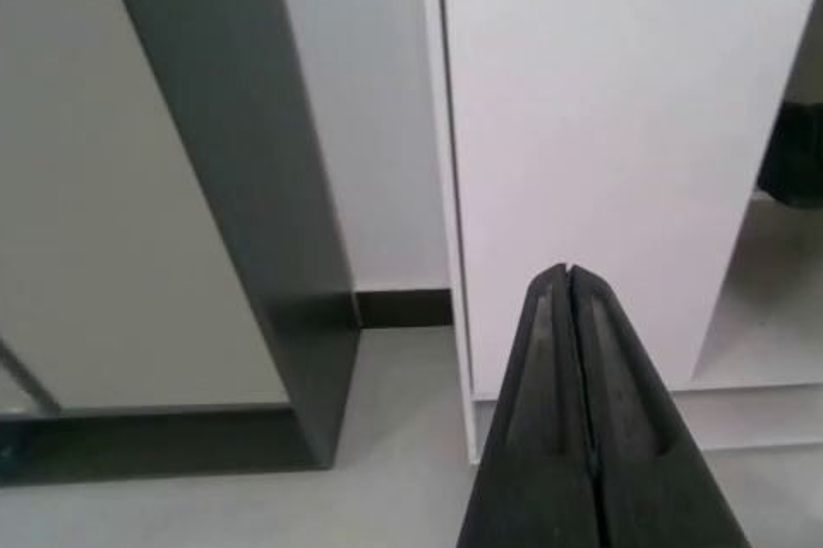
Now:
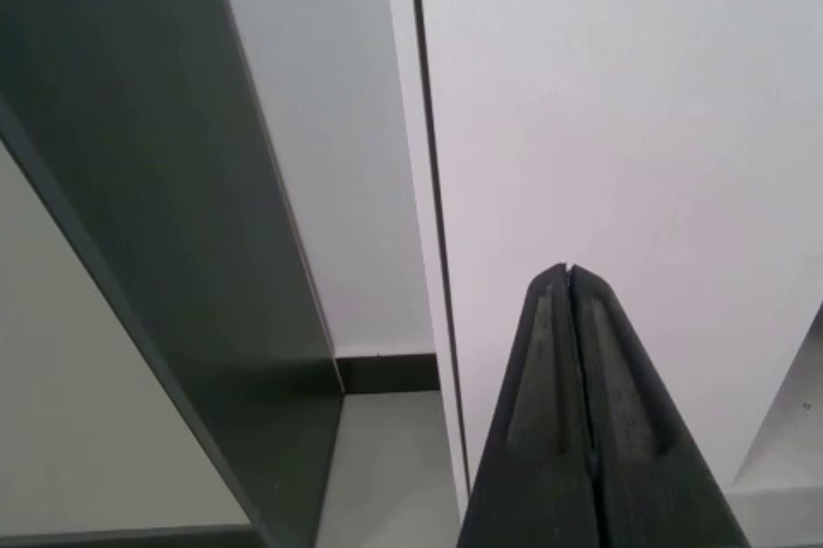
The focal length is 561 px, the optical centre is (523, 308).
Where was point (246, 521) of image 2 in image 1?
[285, 404]
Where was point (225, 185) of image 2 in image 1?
[272, 121]
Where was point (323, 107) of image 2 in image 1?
[350, 64]
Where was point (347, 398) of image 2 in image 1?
[363, 332]
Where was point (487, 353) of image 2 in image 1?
[486, 243]
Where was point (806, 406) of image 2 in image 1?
[762, 324]
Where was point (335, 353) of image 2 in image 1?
[354, 287]
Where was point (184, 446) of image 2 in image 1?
[240, 326]
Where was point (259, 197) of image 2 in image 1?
[297, 138]
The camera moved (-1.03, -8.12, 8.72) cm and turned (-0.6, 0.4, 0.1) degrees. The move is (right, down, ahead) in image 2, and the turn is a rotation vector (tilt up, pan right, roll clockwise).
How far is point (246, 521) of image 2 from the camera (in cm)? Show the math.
In image 1: (285, 404)
Lens distortion: small
With the camera's turn undone = (285, 404) rotated by (0.6, -0.4, -0.1) degrees = (281, 399)
Shift in y = 399 - 521 = -122 px
Pixels from centre = 399 - 308 = 91 px
Depth = (focal length · move down - pixels from centre · move ahead) / shift = (561 · (-8.12) - 91 · 8.72) / (-122) = (-4555.32 - 793.52) / (-122) = -5348.84 / (-122) = 43.8 cm
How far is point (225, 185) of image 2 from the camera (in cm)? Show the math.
In image 1: (272, 121)
Lens distortion: small
With the camera's turn undone = (272, 121) rotated by (0.6, -0.4, -0.1) degrees = (266, 114)
Shift in y = 114 - 185 = -71 px
Pixels from centre = 114 - 308 = -194 px
Depth = (focal length · move down - pixels from centre · move ahead) / shift = (561 · (-8.12) - (-194) · 8.72) / (-71) = (-4555.32 - (-1691.68)) / (-71) = -2863.64 / (-71) = 40.3 cm
